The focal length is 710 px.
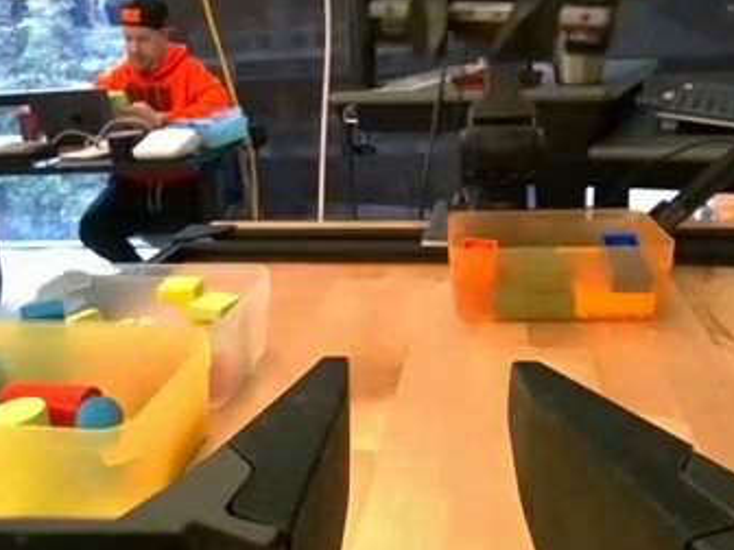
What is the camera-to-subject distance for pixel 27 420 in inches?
14.61

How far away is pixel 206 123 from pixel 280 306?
1841 mm

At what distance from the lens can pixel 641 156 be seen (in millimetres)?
976

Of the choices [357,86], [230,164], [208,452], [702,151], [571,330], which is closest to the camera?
[208,452]

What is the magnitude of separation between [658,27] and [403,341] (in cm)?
334.7

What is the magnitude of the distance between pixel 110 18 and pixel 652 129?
312.1 centimetres

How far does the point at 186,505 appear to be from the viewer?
0.206ft

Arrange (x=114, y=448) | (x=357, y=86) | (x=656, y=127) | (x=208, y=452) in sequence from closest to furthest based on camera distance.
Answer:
(x=114, y=448)
(x=208, y=452)
(x=656, y=127)
(x=357, y=86)

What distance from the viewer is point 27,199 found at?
3.44 metres

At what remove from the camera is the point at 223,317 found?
0.48m

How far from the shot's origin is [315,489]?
7.2cm

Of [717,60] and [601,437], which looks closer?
[601,437]

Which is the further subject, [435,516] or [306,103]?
[306,103]

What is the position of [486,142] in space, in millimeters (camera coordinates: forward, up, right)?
(716, 133, 119)

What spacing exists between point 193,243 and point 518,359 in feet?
1.43

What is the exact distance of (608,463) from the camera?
0.238ft

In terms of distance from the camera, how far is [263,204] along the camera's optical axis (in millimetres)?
3623

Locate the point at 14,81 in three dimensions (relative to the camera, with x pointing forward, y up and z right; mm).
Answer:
(3551, 989, -1806)

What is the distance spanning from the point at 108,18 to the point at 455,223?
10.856ft

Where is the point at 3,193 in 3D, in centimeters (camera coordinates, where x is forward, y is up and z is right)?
(342.3, 40.4, -179.3)

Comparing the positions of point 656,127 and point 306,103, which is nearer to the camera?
point 656,127

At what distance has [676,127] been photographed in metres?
1.06

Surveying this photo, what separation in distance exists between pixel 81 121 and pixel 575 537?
8.756 feet
